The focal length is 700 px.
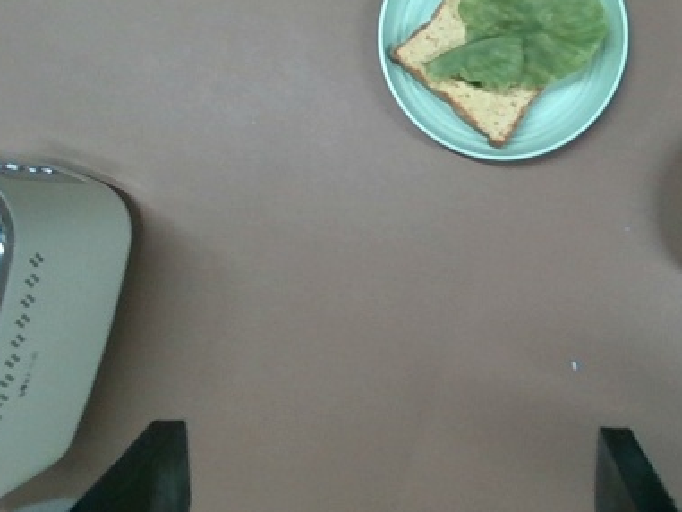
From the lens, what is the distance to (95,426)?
0.627m

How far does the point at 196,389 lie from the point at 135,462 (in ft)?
1.596

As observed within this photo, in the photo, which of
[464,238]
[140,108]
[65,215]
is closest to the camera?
[65,215]

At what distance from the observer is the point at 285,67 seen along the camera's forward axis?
0.585 metres

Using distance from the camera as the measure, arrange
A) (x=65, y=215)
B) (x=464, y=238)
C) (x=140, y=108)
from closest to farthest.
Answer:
(x=65, y=215)
(x=464, y=238)
(x=140, y=108)

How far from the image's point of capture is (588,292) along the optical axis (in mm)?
554

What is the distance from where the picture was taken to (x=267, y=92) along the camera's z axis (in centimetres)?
58.8

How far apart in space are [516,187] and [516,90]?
8.0 cm

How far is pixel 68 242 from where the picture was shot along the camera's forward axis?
508 millimetres

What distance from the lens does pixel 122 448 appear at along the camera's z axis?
2.051 feet

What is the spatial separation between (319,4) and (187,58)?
121 millimetres

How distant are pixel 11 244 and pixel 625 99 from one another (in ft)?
1.499

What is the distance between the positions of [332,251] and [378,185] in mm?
67

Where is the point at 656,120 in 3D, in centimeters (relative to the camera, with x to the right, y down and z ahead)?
(26.0, -11.1, 53.7)

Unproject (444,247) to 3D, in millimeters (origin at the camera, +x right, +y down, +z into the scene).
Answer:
(87, -7, 572)

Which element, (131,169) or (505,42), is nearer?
(505,42)

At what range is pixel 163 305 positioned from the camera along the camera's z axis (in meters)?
0.612

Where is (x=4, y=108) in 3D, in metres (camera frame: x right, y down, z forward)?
(-0.284, -0.128, 0.625)

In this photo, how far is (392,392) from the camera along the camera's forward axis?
0.585m

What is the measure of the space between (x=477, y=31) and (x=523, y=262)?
19.1cm

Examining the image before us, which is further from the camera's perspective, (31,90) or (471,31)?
(31,90)

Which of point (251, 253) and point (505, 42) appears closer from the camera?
point (505, 42)

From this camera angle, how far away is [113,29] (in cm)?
60.6
